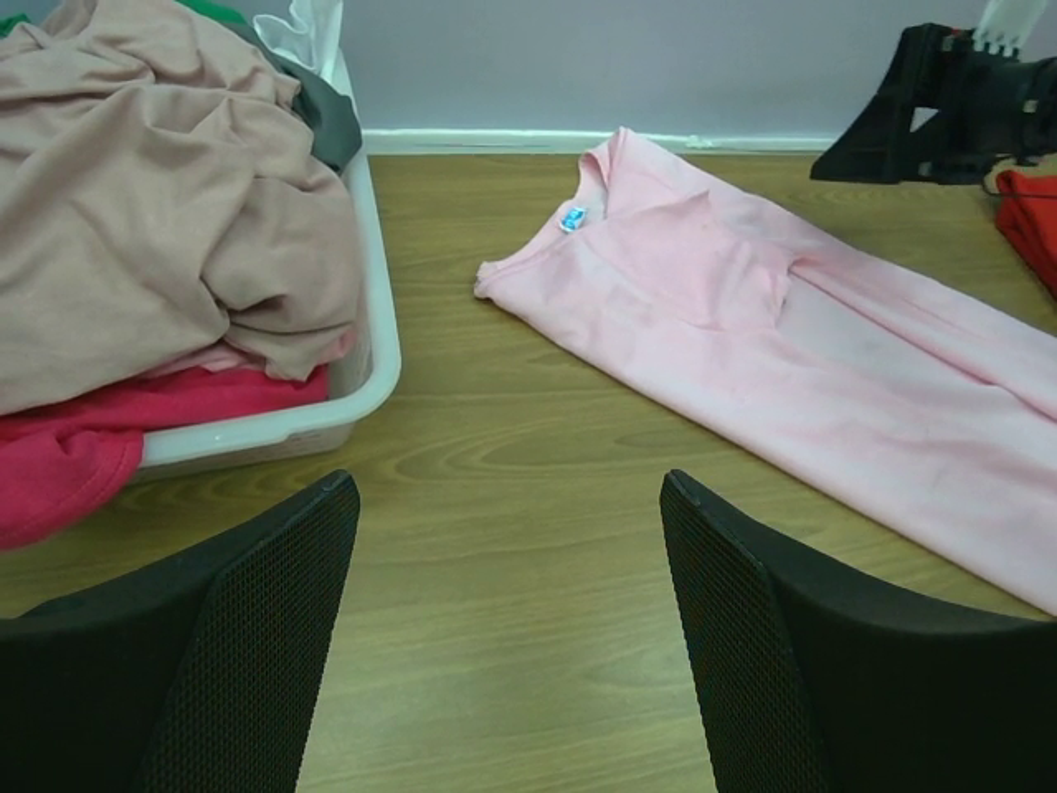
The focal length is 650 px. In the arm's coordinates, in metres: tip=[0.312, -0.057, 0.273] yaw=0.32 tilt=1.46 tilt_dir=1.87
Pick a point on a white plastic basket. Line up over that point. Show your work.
White plastic basket: at (365, 375)
Where the gripper would land: (466, 688)
Offset right in the image: about -0.065 m
Offset up in the image: about 0.138 m
Image right, in the arm's axes = (cos(yaw), sin(yaw)) = (cos(0.32), sin(0.32)) = (0.949, 0.315)
Image up, in the arm's axes = (-sin(yaw), cos(yaw)) = (-0.315, 0.949)
Move = offset right * image right + offset up * image up = -0.065 * (0.949, 0.315) + 0.138 * (-0.315, 0.949) = (-0.105, 0.110) m
Target = tip + move = (0.312, -0.057) + (-0.105, 0.110) = (0.207, 0.053) m
Length of the move = sqrt((-0.105)^2 + 0.110^2) = 0.152 m
Lined up to begin with (within 0.02 m)? 0.152 >= 0.02, so no
